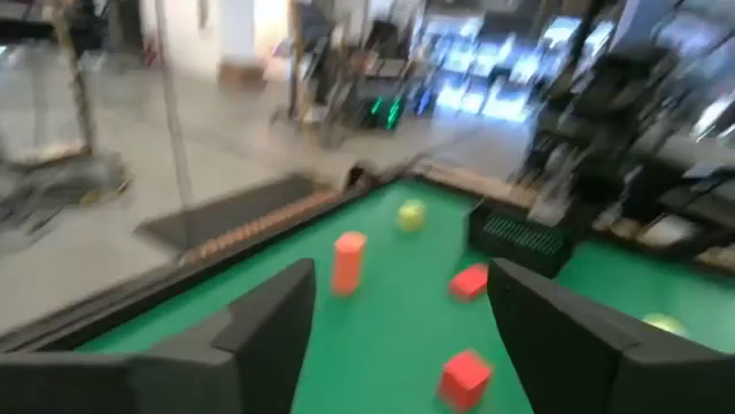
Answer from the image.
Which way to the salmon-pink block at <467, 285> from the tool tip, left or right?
right

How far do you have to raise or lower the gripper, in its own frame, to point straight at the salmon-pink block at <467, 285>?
down: 18.7 centimeters

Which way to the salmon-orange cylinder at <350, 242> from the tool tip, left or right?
left

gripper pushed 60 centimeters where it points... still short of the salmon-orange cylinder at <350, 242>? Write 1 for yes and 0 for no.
0

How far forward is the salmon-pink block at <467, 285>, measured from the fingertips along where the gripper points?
around 30.2 centimeters

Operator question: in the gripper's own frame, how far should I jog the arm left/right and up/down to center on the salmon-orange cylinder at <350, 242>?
left: 3.3 centimeters / down: 12.0 centimeters

